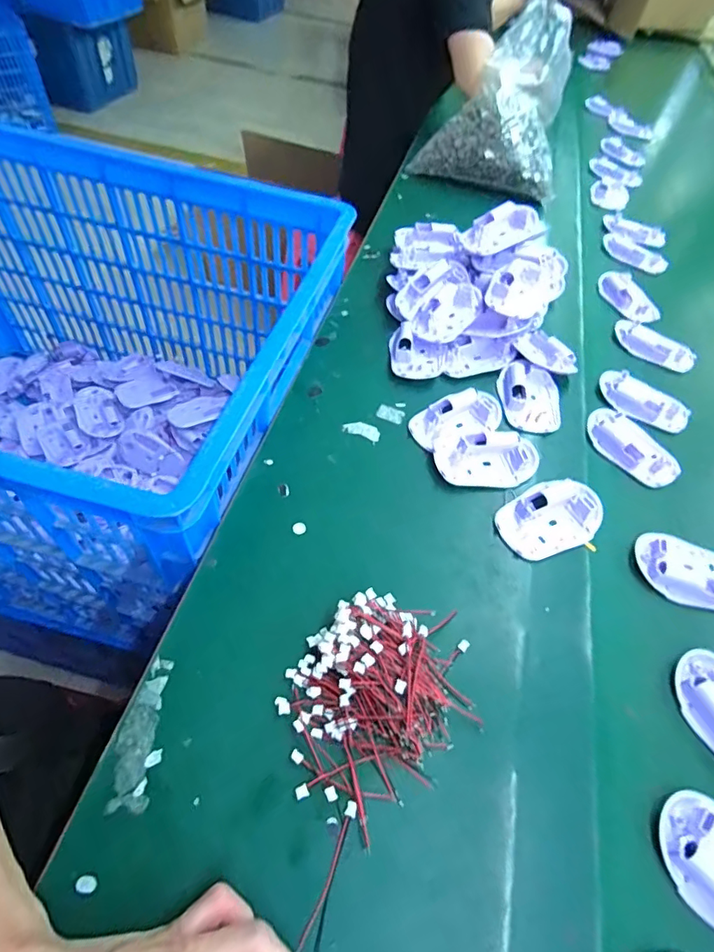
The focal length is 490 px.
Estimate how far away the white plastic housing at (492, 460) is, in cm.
45.8
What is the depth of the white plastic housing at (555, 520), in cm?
42.6
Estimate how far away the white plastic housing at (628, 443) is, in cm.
49.1
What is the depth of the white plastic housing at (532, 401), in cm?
51.1
